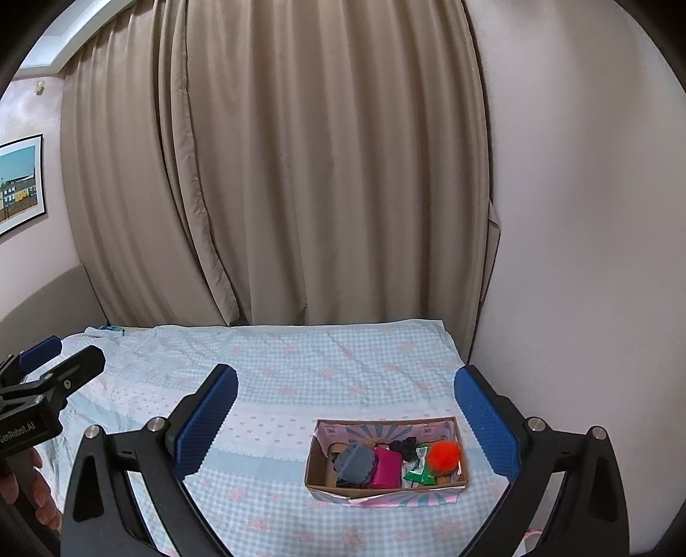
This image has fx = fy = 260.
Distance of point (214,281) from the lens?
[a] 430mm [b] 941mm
b
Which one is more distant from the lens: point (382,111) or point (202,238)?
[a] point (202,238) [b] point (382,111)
a
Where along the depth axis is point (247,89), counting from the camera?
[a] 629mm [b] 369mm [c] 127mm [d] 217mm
a
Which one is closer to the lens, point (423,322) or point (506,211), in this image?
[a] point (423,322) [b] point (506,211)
b
